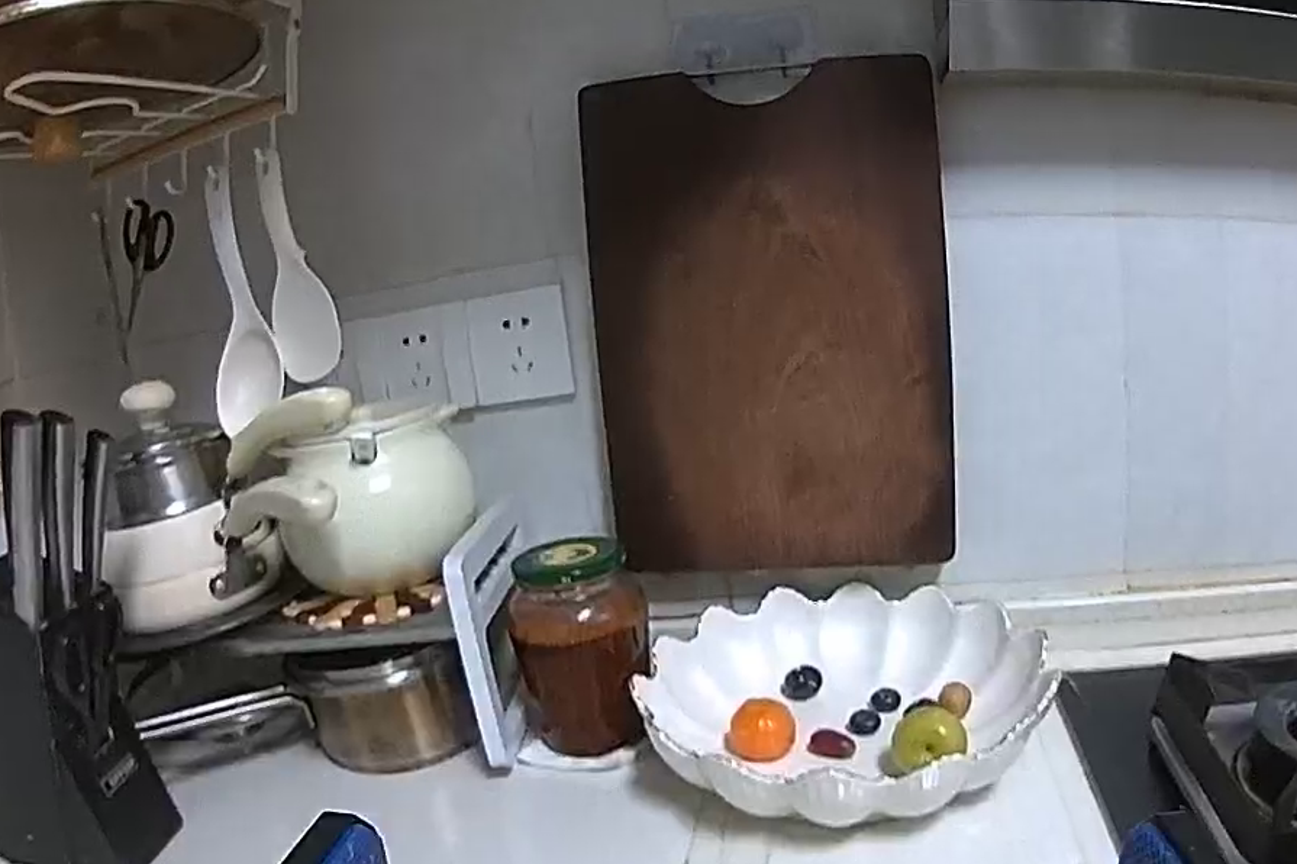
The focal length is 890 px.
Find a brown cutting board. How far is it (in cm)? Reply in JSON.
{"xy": [765, 250], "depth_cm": 63.3}
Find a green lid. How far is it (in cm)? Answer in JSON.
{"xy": [581, 557], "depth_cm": 62.0}
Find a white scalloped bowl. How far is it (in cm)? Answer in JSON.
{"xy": [919, 642], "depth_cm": 69.9}
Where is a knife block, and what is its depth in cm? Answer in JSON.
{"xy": [65, 780], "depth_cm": 46.4}
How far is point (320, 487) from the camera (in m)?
0.53
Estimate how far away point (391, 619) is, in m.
0.59
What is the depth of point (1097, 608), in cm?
71.6
